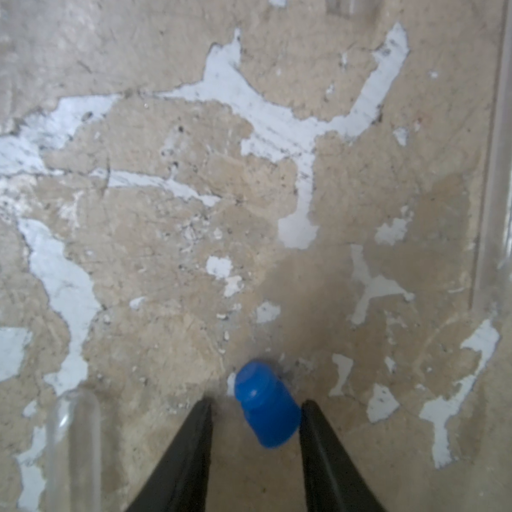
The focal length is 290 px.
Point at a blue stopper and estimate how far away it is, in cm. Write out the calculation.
Pixel: (271, 409)
Edges: (245, 416), (287, 388)
Size in pixels = sqrt((287 - 245)**2 + (416 - 388)**2) = 50 px
True size ~ 1.5 cm
Distance from the camera = focal length * true size / size in pixels = 290 * 1.5 / 50 = 8.7 cm
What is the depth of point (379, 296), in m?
0.103
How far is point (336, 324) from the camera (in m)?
0.102
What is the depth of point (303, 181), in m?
0.091
